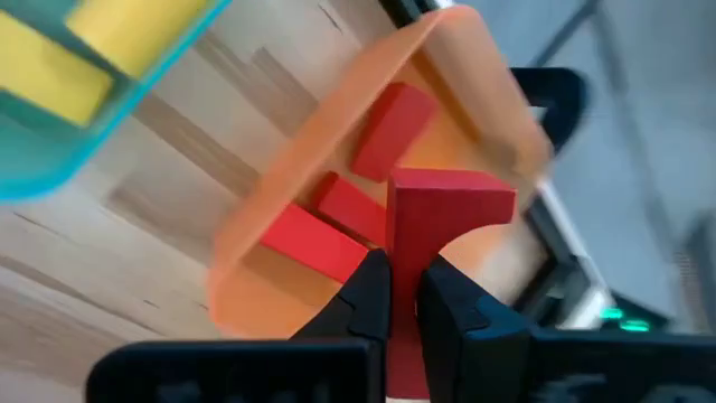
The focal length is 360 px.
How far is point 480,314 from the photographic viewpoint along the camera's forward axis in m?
0.067

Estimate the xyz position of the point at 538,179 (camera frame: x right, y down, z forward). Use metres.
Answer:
(0.109, -0.015, 0.228)

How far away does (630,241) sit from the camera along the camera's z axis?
2163 millimetres

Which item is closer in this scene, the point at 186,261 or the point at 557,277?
the point at 186,261

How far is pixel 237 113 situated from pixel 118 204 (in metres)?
0.075

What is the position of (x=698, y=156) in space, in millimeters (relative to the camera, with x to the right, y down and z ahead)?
(2150, -303, 2320)

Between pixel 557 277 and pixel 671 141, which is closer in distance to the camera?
pixel 557 277

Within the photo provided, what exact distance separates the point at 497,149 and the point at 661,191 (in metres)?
2.626

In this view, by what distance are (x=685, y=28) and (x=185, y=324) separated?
256.6cm

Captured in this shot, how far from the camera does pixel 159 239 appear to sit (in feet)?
0.642

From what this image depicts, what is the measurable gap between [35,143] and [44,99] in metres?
0.028

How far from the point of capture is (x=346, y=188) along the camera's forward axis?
219mm

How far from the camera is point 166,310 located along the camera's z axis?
0.210 metres

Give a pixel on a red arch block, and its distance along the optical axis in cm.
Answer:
(431, 224), 8.4 cm

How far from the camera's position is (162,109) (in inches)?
7.02

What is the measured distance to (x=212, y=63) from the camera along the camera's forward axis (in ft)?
0.599

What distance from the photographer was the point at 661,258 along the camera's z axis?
7.465 feet
